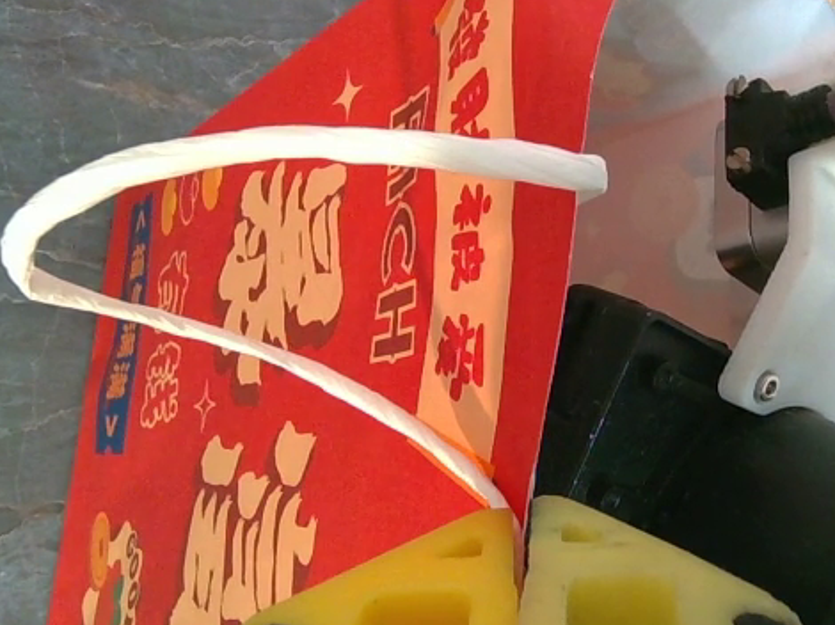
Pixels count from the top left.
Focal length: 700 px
gripper lateral delta to the red bag near (304,297) (inches; positive means right)	-2.0
the red bag near (304,297) depth value (inches)	6.2
